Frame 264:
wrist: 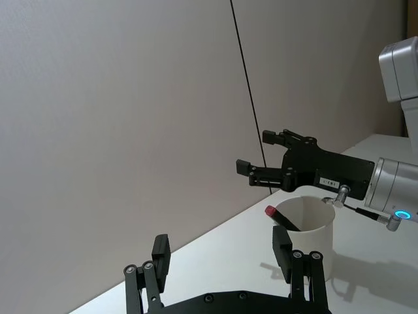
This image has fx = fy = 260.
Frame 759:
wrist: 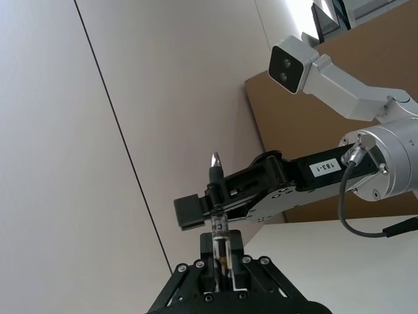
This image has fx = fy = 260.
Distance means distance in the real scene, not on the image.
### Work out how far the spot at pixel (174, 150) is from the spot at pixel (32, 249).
~0.358 meters

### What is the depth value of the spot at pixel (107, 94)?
~0.538 meters

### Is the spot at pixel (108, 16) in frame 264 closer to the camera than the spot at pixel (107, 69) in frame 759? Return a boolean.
true

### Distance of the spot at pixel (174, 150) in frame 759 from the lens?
~0.653 meters

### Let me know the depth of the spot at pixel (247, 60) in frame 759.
~1.113 meters

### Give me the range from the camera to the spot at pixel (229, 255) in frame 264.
~0.492 meters

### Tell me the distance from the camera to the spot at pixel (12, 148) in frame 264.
~0.378 meters

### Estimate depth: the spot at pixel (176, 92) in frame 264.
~0.488 meters

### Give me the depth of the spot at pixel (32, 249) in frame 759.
~0.380 meters

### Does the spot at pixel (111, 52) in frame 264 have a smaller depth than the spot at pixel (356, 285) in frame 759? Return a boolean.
true

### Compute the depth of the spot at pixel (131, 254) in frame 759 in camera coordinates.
~0.500 meters

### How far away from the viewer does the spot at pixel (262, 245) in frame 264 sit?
~0.498 meters

